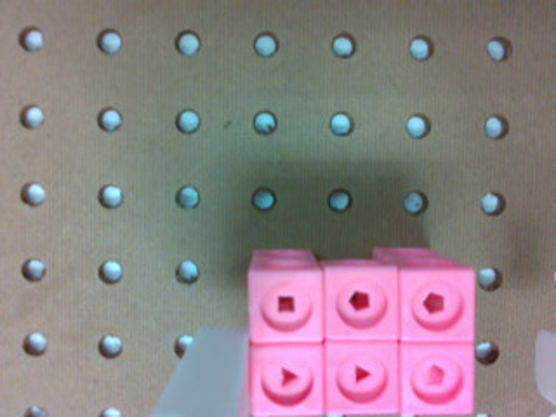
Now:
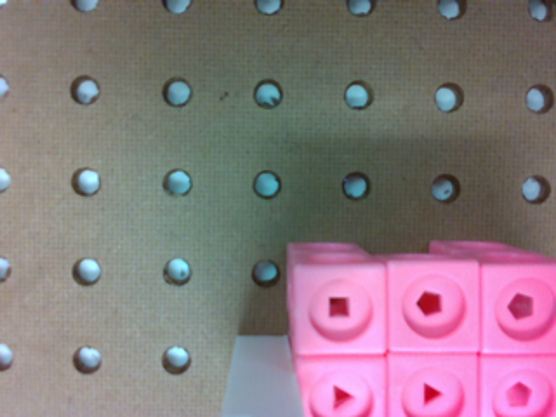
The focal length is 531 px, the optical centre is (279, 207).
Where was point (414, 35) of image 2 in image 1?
[389, 73]
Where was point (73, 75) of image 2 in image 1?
[100, 107]
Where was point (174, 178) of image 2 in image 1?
[185, 193]
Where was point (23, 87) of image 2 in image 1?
[57, 116]
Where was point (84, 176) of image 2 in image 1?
[108, 191]
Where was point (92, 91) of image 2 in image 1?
[116, 120]
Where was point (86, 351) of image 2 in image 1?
[109, 339]
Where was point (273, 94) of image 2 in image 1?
[269, 123]
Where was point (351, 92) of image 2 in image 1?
[336, 122]
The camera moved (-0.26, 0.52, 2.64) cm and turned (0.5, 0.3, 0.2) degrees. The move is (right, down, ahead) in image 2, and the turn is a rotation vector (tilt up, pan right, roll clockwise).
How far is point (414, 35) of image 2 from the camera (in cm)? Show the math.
Match in image 1: (389, 73)
Lens distortion: small
Corrected for the turn = (389, 73) rotated by (-0.5, -0.3, -0.2) degrees = (385, 78)
Disparity in y = 78 - 35 = 43 px
Pixels from centre = 78 - 207 = -129 px
Depth = (focal length · move down - pixels from centre · move ahead) / disparity = (531 · 0.52 - (-129) · 2.64) / 43 = (276.12 - (-340.56)) / 43 = 616.68 / 43 = 14.3 cm
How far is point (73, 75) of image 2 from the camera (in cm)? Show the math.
Match in image 1: (100, 107)
Lens distortion: small
Corrected for the turn = (100, 107) rotated by (-0.5, -0.3, -0.2) degrees = (97, 112)
Disparity in y = 112 - 75 = 37 px
Pixels from centre = 112 - 207 = -95 px
Depth = (focal length · move down - pixels from centre · move ahead) / disparity = (531 · 0.52 - (-95) · 2.64) / 37 = (276.12 - (-250.8)) / 37 = 526.92 / 37 = 14.2 cm
